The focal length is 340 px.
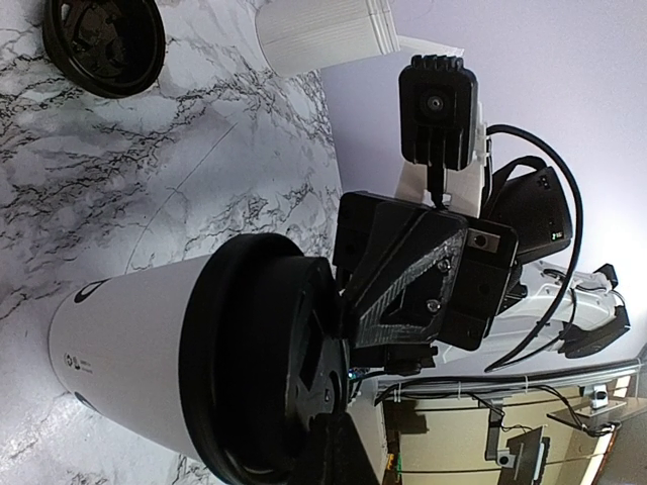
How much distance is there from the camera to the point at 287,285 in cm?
8.7

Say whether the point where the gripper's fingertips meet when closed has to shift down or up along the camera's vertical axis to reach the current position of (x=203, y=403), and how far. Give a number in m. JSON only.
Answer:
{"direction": "up", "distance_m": 0.017}

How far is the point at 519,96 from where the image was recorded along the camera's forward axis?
0.548 m

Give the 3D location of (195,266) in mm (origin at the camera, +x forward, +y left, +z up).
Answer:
(100, 42, -5)

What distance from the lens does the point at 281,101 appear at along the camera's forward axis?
397 millimetres

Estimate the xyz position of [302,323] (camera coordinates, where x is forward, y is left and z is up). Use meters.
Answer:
(0.087, 0.007, -0.019)

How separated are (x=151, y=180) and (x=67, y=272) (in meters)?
0.083

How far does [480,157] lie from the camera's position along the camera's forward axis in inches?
6.55

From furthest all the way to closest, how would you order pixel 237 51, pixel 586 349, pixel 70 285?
pixel 586 349 > pixel 237 51 > pixel 70 285

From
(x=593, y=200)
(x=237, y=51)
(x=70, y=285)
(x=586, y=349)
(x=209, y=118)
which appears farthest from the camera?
(x=593, y=200)

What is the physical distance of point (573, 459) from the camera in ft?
7.859

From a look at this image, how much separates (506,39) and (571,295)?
1.698 ft

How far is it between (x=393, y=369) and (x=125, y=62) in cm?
48.2

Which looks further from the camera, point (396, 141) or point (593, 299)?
point (396, 141)

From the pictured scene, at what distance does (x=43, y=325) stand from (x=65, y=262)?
0.033 metres

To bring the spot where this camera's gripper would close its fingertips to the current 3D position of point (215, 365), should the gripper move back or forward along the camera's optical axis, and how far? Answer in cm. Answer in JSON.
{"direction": "back", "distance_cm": 2.0}

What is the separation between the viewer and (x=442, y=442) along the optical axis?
272.1 cm

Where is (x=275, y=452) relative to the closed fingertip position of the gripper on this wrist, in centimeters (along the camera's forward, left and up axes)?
(-1.9, 1.4, 0.3)

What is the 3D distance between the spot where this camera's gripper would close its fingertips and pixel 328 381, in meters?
0.017

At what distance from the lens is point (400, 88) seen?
0.144 metres

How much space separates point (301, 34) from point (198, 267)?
34.1 centimetres

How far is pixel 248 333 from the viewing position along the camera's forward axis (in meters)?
0.079

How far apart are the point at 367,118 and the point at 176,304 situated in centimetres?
62.5

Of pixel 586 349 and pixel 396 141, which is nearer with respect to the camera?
pixel 586 349

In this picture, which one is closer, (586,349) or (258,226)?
(258,226)

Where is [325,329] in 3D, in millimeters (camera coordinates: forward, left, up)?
(105, 2, -25)

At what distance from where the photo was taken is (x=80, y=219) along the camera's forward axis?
0.141 meters
